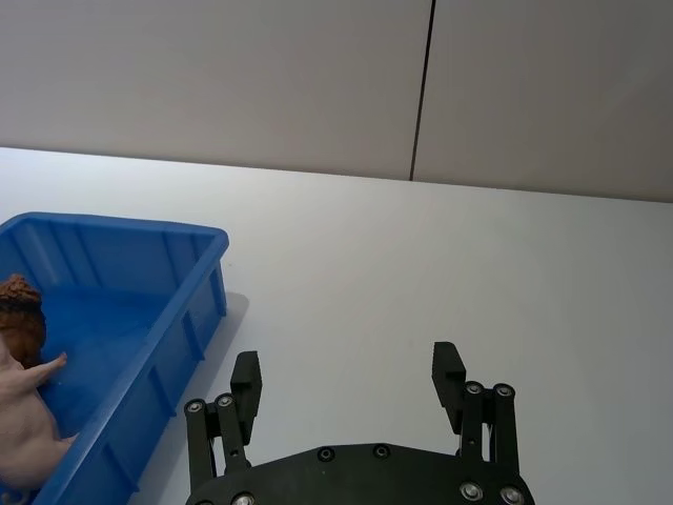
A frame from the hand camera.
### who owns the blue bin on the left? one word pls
Unknown

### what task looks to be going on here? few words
Probably picking or placing toy figures

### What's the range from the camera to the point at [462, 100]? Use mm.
484 mm.

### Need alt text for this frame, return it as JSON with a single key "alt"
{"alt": "Open black gripper over a white surface, with a blue plastic bin holding animal-like figures at the left"}

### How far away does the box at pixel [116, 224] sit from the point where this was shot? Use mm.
322 mm.

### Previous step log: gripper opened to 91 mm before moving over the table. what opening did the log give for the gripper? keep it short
91 mm

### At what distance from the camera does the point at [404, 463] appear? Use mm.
106 mm.

